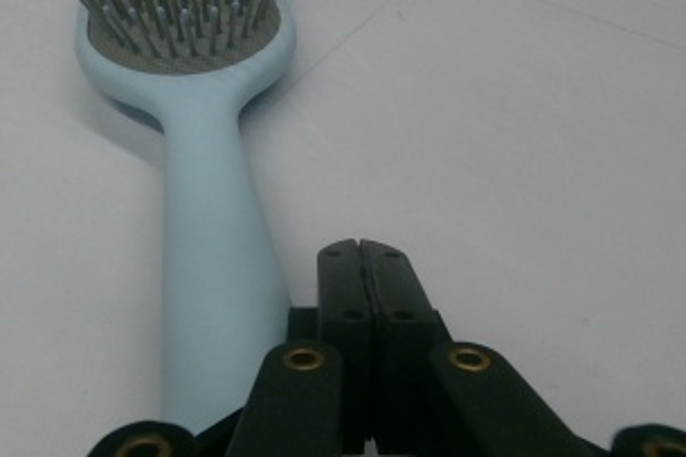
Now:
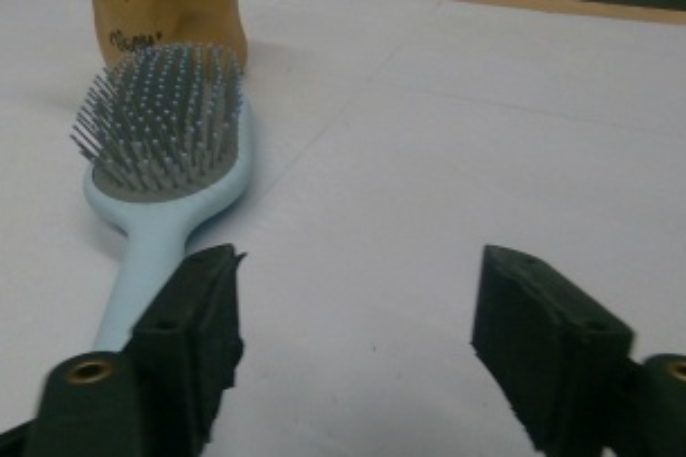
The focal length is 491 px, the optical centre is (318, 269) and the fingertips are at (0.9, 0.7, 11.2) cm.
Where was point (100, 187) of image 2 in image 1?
[97, 47]
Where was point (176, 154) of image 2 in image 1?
[203, 8]
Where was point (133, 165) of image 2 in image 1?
[137, 16]
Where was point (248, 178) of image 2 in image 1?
[290, 54]
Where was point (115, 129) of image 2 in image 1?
out of view
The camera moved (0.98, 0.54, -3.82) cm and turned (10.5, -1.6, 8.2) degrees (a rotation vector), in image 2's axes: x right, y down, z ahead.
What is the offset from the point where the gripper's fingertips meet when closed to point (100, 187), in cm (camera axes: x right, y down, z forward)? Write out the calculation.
Match in image 1: (97, 47)
Lens distortion: small
Corrected for the turn = (97, 47) rotated by (-10.5, 1.6, -8.2) degrees = (104, 180)
Parallax in y = 180 − 187 = -7 px, too small to triangulate
Depth by eye ≈ 19.5 cm
Right of the camera = (x − centre x) × depth / focal length = (100 − 318) × 19.5 / 491 = -8.7 cm
Down from the camera = (y − centre y) × depth / focal length = (187 − 269) × 19.5 / 491 = -3.3 cm
Offset = (right, down, depth) − fingertips = (-8.7, -3.3, 19.5) − (0.9, 0.7, 11.2) = (-9.6, -4.0, 8.3) cm
Between the fingers? no
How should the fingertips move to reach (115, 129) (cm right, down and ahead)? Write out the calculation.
Match in image 1: out of view, so can't triangulate
Depth by eye ≈ 20.0 cm
Right of the camera = (x − centre x) × depth / focal length = (115 − 318) × 20.0 / 491 = -8.3 cm
Down from the camera = (y − centre y) × depth / focal length = (129 − 269) × 20.0 / 491 = -5.7 cm
Offset = (right, down, depth) − fingertips = (-8.3, -5.7, 20.0) − (0.9, 0.7, 11.2) = (-9.2, -6.4, 8.8) cm
Between the fingers? no
